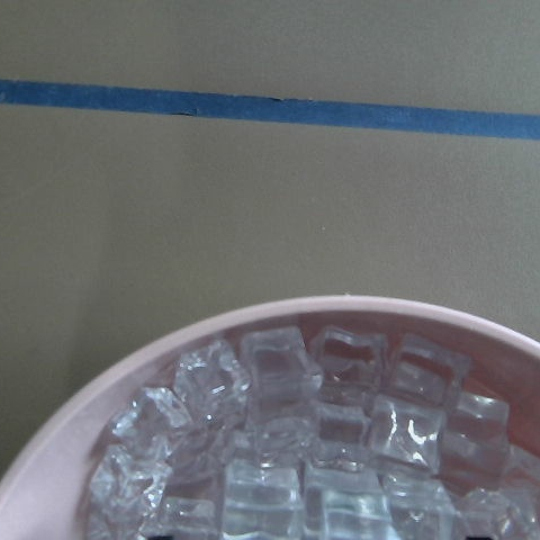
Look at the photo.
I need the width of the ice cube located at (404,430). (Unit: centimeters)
about 2.3 cm

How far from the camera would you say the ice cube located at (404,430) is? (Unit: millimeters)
about 171 mm

